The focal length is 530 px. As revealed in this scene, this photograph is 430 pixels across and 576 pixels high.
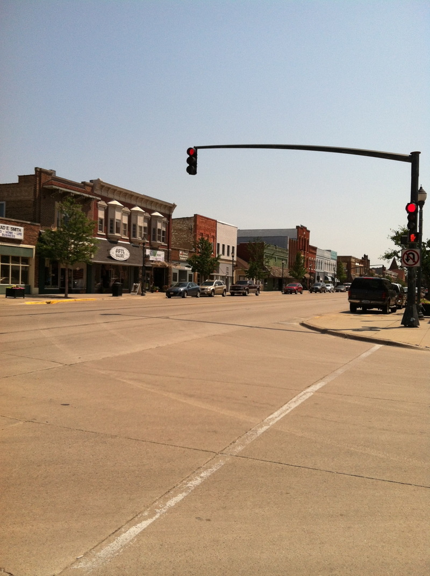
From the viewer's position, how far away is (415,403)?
25.2 feet

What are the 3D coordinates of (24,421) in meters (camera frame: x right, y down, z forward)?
(-2.22, 1.56, 6.20)

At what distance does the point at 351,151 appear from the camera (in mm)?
17422

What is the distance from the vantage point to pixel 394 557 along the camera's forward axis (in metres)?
3.38

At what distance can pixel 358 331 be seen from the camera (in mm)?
18109

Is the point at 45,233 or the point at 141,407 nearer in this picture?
the point at 141,407

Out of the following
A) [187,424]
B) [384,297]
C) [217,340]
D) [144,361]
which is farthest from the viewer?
[384,297]

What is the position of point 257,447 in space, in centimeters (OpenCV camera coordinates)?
(44, 165, 552)

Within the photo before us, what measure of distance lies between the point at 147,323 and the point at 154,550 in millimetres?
15608

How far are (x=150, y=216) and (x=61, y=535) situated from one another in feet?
170

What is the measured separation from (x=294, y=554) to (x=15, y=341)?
11.0 m

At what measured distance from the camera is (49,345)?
41.2 feet

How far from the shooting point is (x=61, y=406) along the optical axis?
22.8ft

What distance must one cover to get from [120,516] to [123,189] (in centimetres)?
4708

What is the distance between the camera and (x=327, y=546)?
11.4 feet

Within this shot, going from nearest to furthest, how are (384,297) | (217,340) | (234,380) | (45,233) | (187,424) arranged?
(187,424) → (234,380) → (217,340) → (384,297) → (45,233)

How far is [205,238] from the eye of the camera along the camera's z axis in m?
65.8

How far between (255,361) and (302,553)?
7.95 m

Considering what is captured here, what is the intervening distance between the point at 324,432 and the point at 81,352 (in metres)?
6.98

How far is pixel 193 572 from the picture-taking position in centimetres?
314

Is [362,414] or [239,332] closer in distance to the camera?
[362,414]

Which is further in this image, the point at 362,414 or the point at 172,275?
the point at 172,275

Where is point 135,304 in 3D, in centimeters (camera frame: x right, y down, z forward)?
(-483, 98, 3234)
